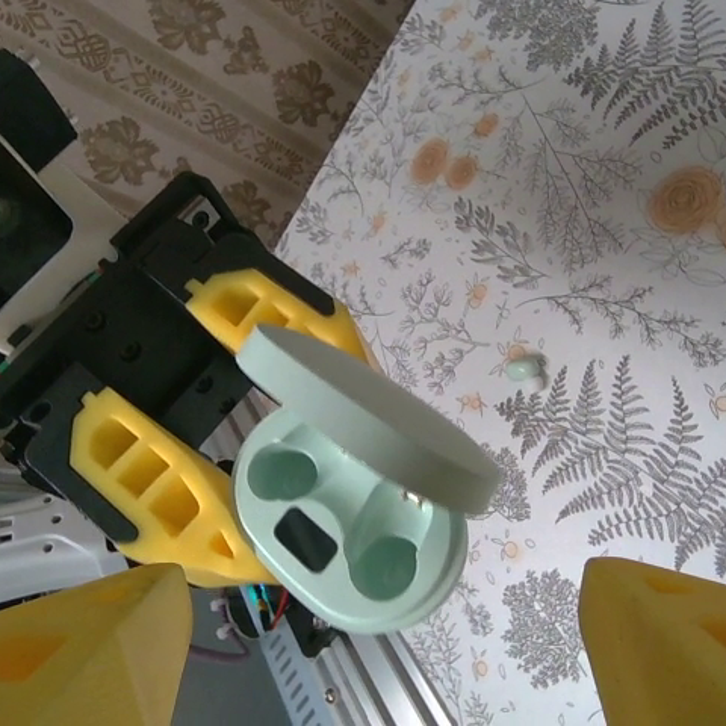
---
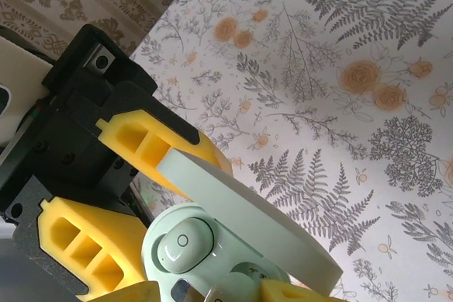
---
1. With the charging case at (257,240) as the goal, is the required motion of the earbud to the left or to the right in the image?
right
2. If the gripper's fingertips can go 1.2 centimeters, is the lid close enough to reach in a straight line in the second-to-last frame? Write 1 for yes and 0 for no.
0
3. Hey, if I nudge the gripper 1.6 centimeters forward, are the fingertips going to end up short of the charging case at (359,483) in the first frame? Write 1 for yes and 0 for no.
1
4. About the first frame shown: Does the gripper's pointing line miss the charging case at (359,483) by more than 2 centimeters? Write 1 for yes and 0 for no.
0
